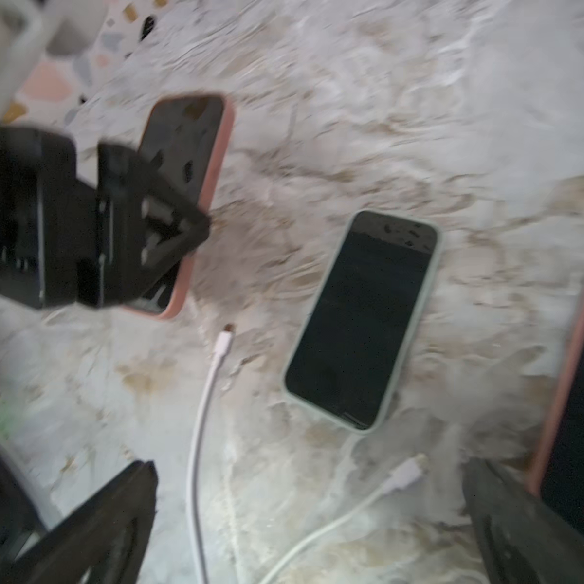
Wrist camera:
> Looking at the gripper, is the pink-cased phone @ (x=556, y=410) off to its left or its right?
To grasp the pink-cased phone @ (x=556, y=410), the jaws have to slide right.
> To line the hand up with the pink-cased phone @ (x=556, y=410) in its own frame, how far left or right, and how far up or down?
The sideways and vertical offset from the gripper's axis to the pink-cased phone @ (x=556, y=410) is 13.4 cm to the right and 4.9 cm down.
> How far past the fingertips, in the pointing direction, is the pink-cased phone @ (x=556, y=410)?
The along-axis distance from the fingertips to the pink-cased phone @ (x=556, y=410) works out to 7.4 cm.
